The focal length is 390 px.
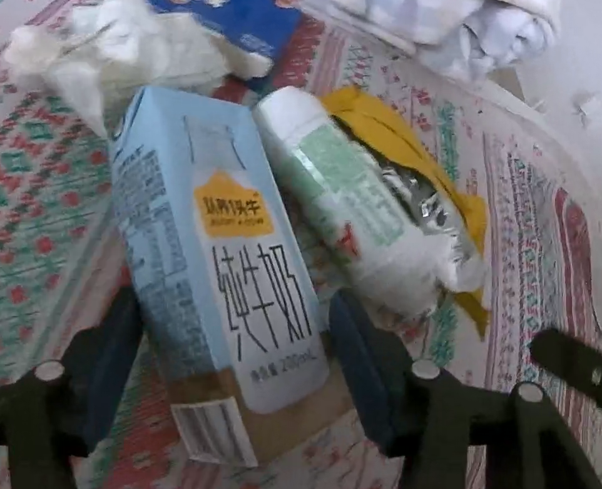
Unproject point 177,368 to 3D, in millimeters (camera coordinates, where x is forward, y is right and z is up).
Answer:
(101, -33, -35)

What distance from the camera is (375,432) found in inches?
3.14

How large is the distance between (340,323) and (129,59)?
0.344 ft

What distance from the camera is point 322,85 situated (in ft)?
0.70

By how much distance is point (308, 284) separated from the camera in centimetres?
12.2

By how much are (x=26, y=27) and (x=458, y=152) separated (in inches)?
10.75

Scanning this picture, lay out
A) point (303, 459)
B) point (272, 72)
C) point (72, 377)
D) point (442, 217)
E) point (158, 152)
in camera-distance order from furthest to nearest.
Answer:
point (272, 72)
point (442, 217)
point (303, 459)
point (158, 152)
point (72, 377)

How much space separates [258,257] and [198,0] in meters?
0.14

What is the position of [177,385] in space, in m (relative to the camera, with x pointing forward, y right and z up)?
(0.101, -0.034, -0.041)

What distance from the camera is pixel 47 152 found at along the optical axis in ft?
0.42

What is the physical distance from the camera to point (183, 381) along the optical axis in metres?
0.10

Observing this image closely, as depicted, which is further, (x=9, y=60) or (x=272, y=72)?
(x=272, y=72)

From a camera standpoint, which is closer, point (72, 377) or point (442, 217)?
point (72, 377)

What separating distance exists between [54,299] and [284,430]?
8.8 cm

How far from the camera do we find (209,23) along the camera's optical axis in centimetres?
16.2

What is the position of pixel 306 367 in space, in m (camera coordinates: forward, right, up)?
(0.111, 0.003, -0.036)

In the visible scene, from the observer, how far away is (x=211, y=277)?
100 millimetres

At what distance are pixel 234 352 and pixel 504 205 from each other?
24.0cm

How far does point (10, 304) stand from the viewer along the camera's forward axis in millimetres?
105

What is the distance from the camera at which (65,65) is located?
0.09m

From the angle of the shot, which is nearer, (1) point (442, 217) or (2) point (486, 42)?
(1) point (442, 217)

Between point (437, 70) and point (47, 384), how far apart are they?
301 millimetres

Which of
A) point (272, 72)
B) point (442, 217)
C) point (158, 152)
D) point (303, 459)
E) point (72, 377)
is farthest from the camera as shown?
point (272, 72)
